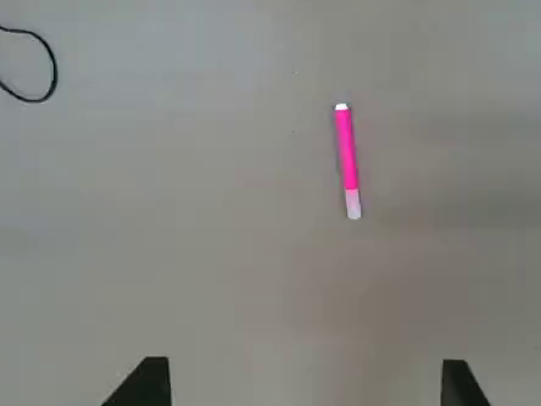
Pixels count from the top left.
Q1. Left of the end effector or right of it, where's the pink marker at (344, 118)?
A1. right

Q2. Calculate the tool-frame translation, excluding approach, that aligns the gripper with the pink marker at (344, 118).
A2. 1.3 cm right, 10.8 cm up

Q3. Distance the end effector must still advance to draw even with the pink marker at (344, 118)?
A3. ~38.6 cm

